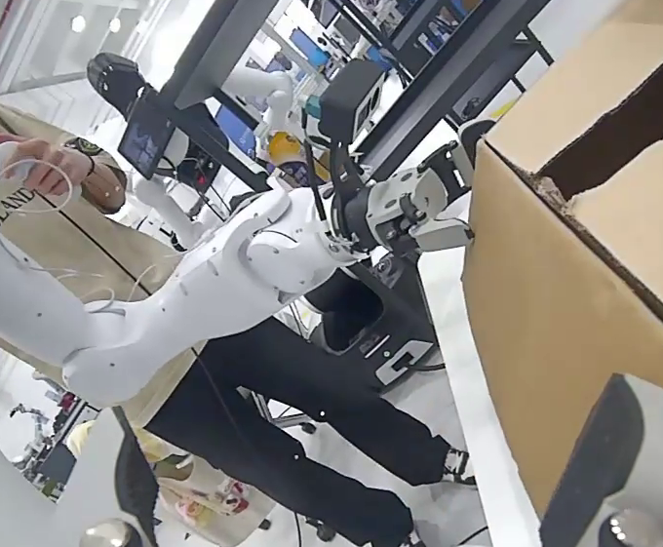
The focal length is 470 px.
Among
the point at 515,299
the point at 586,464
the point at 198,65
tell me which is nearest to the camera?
the point at 586,464

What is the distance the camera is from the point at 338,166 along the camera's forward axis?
1.467 ft

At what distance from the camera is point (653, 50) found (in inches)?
9.42

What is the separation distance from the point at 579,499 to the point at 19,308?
615 millimetres

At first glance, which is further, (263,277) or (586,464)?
(263,277)

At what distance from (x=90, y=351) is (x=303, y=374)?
523 millimetres

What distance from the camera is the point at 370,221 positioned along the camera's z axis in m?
0.438

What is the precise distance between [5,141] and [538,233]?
37.04 inches

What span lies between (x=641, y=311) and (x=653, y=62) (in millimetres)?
162

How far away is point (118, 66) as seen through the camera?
1.665 metres

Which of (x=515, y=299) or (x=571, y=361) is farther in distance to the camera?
(x=515, y=299)

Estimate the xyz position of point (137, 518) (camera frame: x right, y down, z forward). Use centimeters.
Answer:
(-3.9, 4.9, 9.2)

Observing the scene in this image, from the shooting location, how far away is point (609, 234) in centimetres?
17.3

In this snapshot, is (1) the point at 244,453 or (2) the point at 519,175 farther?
(1) the point at 244,453

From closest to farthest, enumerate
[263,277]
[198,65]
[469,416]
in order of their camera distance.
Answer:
[469,416], [263,277], [198,65]

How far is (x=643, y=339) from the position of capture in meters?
0.136

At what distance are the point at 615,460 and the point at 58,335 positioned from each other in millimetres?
627

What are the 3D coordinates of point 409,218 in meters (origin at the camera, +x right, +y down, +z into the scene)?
(0.067, -0.043, 0.411)

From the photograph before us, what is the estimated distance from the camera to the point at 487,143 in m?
0.344

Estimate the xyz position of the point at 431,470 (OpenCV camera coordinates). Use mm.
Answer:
(267, 539, 1194)

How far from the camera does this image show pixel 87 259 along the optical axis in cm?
85.9

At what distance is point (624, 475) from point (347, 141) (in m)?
0.380

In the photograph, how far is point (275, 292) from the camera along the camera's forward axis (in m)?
0.549
